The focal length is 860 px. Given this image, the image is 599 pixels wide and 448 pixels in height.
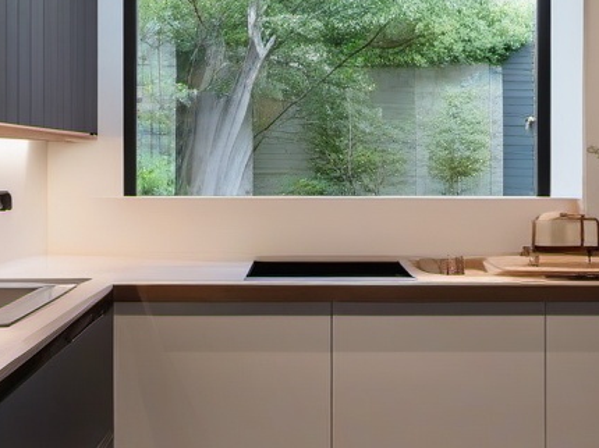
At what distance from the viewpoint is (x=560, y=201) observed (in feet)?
10.9

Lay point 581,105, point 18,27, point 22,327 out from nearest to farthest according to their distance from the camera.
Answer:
point 22,327 < point 18,27 < point 581,105

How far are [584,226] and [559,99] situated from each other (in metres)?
0.56

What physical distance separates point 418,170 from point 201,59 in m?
0.98

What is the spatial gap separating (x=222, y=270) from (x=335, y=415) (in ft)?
2.08

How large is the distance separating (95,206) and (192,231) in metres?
0.39

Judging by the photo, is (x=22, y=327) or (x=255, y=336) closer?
(x=22, y=327)

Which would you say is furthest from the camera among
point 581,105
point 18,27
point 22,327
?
point 581,105

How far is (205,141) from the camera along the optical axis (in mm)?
3472

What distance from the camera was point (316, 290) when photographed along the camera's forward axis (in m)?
2.73

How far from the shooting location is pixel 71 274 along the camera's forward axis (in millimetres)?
2829

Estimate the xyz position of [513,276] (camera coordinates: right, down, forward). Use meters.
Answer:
(0.69, 0.17, 2.85)

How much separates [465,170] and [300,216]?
0.71m

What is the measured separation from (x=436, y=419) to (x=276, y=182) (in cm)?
117

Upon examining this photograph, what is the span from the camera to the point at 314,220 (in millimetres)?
3311

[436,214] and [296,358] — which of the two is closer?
[296,358]

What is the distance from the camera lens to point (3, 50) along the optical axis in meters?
2.27

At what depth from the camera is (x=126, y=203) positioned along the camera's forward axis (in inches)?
130

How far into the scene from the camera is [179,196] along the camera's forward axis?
3.39 meters

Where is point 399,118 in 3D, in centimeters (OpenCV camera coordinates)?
(40, -43, 347)

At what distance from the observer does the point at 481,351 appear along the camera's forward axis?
278 cm

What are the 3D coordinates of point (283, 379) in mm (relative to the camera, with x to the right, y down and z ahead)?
(-52, 485, 2767)

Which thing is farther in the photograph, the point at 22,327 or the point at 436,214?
the point at 436,214
